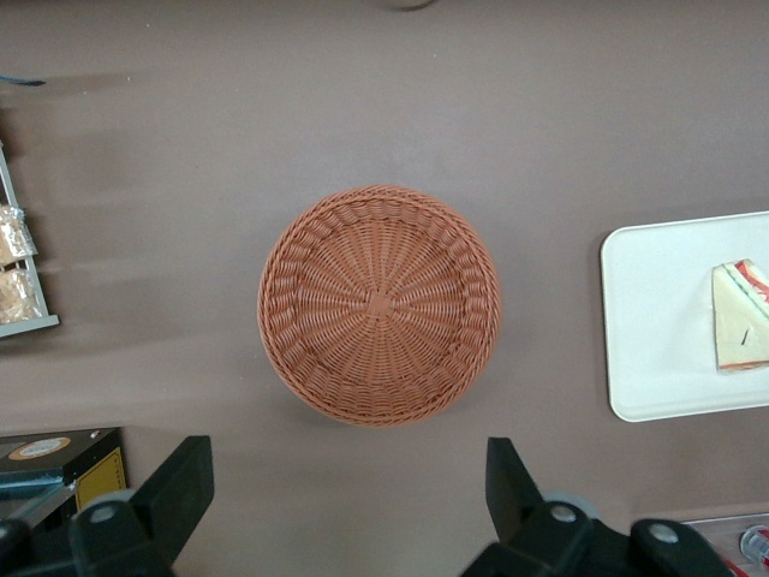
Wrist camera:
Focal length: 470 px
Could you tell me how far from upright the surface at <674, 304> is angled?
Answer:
About 90 deg
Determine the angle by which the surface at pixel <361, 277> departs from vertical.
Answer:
About 87 deg
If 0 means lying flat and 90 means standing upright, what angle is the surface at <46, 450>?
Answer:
About 90 deg
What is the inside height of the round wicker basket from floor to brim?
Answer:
About 4.7 centimetres
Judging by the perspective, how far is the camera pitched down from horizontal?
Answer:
About 85 deg
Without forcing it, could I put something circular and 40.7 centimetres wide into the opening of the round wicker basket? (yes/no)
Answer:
No
